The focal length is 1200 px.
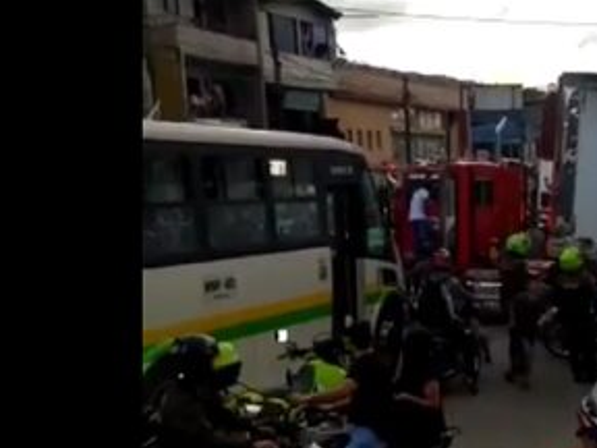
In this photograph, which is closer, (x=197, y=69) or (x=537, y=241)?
(x=537, y=241)

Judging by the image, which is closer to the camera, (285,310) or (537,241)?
(285,310)

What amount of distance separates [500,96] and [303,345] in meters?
35.3

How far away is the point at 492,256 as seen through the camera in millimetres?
17638

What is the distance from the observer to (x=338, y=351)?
1087cm

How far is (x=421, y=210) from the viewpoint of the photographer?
59.9 ft

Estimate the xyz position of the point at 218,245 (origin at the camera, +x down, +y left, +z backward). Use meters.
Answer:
(0.19, 0.66, -10.32)

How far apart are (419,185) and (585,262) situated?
268 inches

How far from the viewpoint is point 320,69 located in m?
35.6

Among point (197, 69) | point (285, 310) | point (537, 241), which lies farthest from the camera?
point (197, 69)

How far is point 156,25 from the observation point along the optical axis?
26.5 m

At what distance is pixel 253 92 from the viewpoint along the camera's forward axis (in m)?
31.0

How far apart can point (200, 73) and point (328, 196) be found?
701 inches

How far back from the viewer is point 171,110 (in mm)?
24841

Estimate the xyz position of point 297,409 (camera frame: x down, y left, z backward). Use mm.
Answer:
(1081, 12, -7034)

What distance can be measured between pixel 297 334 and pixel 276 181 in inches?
55.9

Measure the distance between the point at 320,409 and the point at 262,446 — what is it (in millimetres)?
1245

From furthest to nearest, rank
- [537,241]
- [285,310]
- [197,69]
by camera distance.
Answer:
[197,69] > [537,241] > [285,310]

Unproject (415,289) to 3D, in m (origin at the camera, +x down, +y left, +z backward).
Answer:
(0.72, -1.28, -13.28)

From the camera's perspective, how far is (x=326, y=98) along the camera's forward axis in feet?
121

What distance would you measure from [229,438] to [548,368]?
297 inches

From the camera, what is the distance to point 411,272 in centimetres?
1498
